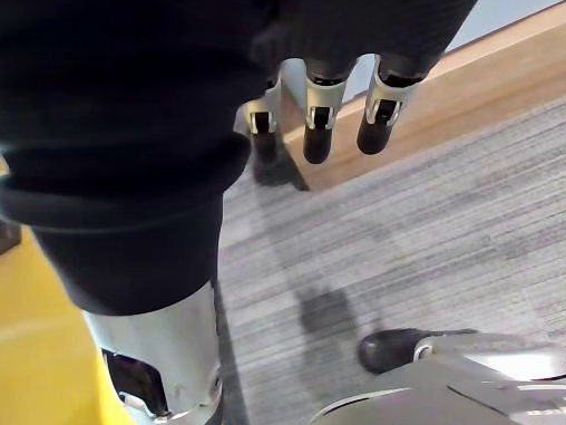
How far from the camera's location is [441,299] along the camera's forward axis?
57.3 cm

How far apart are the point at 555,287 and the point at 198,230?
655mm

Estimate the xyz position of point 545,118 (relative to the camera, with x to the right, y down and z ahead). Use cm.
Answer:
(46.5, -16.5, 62.8)

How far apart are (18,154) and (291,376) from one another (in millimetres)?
637

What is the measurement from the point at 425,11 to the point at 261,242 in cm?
65.3

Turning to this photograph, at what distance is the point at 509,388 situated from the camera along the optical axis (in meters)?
0.177

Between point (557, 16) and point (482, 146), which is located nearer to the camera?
point (557, 16)

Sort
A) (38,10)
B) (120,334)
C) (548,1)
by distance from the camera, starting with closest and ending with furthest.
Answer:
(38,10) < (120,334) < (548,1)

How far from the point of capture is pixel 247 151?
67 millimetres

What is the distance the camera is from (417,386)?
15.1 centimetres

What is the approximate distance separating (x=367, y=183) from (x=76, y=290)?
0.661 meters

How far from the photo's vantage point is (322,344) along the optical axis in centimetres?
60.6

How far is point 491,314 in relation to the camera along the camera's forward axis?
54.6cm

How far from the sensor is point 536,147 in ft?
2.018

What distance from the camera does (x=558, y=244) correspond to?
0.554 m

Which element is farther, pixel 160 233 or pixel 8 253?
pixel 8 253

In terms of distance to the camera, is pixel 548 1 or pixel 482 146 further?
pixel 482 146

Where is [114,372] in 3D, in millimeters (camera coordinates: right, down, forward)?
(-36, 34, 68)

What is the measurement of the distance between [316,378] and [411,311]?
0.204m

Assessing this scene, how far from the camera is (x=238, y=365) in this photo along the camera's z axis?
63.6cm

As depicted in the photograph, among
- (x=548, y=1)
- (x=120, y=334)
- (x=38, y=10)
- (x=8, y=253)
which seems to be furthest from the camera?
(x=8, y=253)

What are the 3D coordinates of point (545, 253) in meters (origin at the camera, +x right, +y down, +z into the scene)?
(0.419, 0.067, 0.554)

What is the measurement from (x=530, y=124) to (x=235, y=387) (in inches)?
28.53
